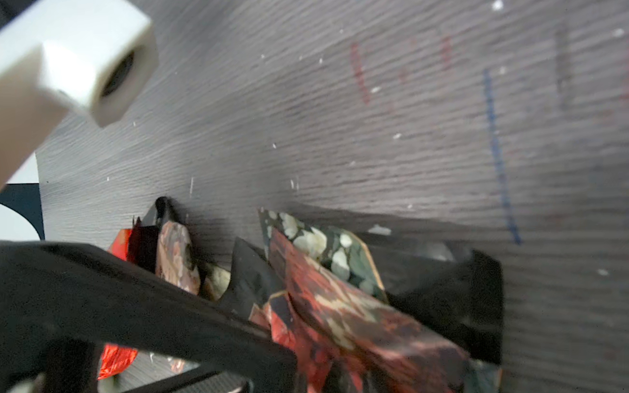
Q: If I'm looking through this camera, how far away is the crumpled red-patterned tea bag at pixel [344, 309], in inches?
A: About 3.6 inches
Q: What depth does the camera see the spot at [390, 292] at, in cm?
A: About 8.5 centimeters
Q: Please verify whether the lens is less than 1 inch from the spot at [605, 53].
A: No
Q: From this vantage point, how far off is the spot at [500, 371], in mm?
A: About 70 millimeters
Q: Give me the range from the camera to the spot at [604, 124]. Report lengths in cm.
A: About 5.9 centimeters
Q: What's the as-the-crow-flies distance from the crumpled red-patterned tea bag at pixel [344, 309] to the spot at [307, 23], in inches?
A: About 3.4 inches
